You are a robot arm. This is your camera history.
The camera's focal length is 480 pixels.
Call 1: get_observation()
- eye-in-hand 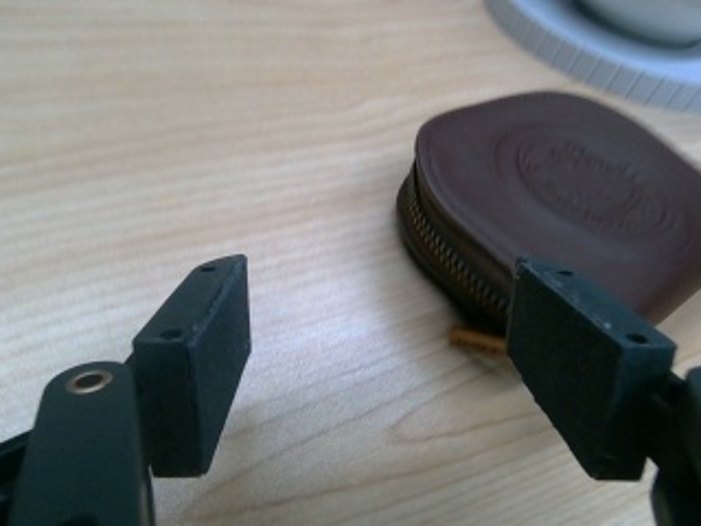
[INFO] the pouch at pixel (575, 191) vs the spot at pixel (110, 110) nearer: the pouch at pixel (575, 191)
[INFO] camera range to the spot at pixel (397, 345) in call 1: 13.6 cm
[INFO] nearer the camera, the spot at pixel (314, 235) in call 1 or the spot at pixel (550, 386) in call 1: the spot at pixel (550, 386) in call 1
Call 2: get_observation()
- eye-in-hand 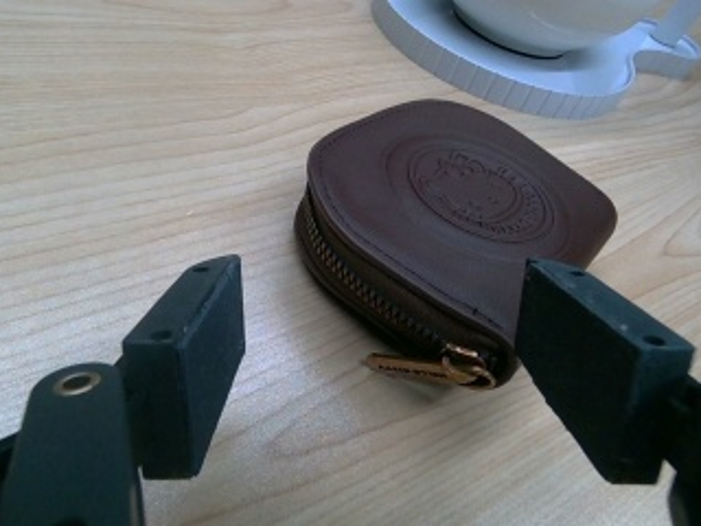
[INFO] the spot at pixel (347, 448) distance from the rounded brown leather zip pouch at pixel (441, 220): 6.8 cm
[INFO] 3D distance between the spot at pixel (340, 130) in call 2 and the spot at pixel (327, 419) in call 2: 8.8 cm
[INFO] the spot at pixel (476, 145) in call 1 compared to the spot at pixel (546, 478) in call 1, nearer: the spot at pixel (546, 478) in call 1
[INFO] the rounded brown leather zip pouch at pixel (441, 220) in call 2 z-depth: 13.9 cm
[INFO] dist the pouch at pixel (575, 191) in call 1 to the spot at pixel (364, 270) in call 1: 6.7 cm
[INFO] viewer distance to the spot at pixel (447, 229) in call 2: 13.7 cm
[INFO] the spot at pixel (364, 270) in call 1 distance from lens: 15.0 cm
